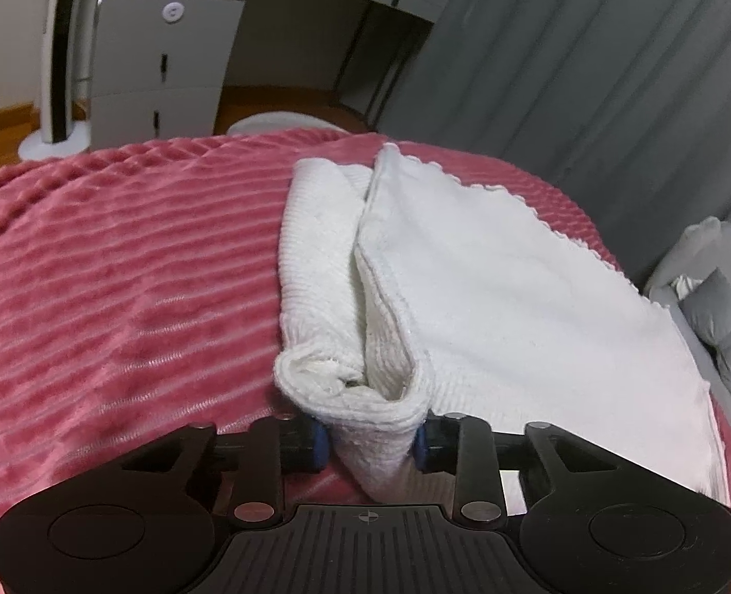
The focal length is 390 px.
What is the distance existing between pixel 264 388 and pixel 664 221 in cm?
122.0

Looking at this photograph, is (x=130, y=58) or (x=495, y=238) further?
(x=130, y=58)

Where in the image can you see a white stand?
(57, 59)

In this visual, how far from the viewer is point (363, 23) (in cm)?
144.0

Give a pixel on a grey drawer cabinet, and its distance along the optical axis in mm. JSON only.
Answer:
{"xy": [159, 64], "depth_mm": 806}

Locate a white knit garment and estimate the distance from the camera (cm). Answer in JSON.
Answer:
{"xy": [495, 296], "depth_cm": 23.0}

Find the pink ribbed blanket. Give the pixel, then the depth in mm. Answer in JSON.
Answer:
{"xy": [107, 286], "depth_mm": 151}

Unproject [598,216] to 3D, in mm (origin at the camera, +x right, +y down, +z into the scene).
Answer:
(732, -260, 1042)

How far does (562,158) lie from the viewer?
1.06 m

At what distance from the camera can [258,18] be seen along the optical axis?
1.17 metres

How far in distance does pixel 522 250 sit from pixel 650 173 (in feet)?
3.24

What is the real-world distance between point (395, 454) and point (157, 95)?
3.803 ft

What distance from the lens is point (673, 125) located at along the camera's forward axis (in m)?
0.77

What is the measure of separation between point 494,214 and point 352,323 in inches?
8.11

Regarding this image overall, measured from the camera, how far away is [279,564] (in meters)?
0.05

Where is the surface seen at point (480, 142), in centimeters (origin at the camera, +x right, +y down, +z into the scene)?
(40.4, -54.7, 124.8)

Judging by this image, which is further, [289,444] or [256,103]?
[256,103]

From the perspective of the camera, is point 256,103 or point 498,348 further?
point 256,103

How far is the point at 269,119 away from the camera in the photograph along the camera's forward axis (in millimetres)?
1379

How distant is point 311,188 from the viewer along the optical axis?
0.693 feet

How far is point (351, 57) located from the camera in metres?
1.58
